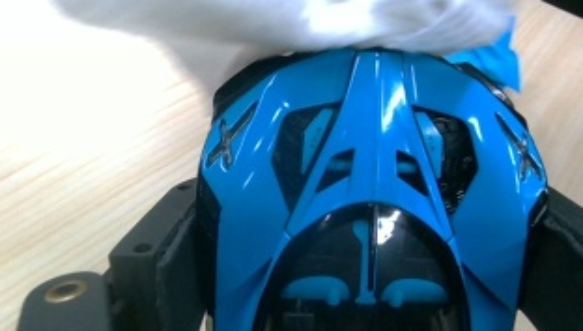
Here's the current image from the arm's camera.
### the depth at the surface at x=58, y=165? Reply in plain English.
That's 23 centimeters.

### How far is the surface at x=141, y=208 from where the picture was taken? Reply in plain English.
Approximately 22 centimeters.

### Q: distance between the surface at x=118, y=60 and the surface at x=200, y=23? Reply in plain English.
Somewhere around 25 centimeters.

### Camera-to-surface at x=200, y=23 range? Reply in plain English.
The depth is 8 centimeters.

### Please tell me the depth of the surface at x=245, y=264 as seen from the camera. Reply in plain English.
About 7 centimeters.

### Need to know the nearer one: the surface at x=118, y=60 or the surface at x=369, y=34. Reply in plain English.
That's the surface at x=369, y=34.

